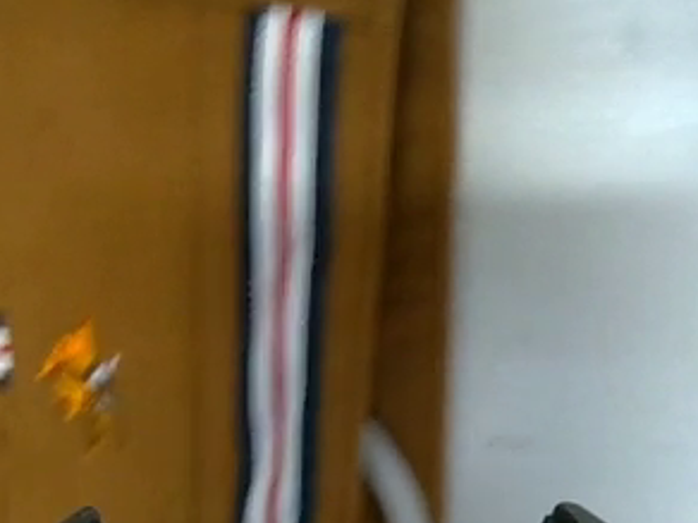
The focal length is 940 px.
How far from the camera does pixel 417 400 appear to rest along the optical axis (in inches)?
7.86

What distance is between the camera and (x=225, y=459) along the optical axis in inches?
7.57

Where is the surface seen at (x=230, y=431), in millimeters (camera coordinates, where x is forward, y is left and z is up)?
(190, 25, -35)

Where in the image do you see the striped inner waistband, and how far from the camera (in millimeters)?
(283, 278), 178 millimeters

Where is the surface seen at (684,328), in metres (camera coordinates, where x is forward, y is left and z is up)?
(0.185, -0.064, -0.013)

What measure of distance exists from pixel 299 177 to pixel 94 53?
4.8 centimetres

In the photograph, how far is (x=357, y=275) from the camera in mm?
174

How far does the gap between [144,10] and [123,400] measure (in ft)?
0.26

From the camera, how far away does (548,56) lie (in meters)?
0.18

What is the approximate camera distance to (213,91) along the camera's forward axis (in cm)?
17.5

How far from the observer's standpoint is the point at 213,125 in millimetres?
177

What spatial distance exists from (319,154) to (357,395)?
4.6 cm

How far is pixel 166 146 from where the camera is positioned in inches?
7.18

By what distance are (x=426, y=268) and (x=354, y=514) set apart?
52 millimetres

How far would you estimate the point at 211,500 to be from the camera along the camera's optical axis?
19.6 cm
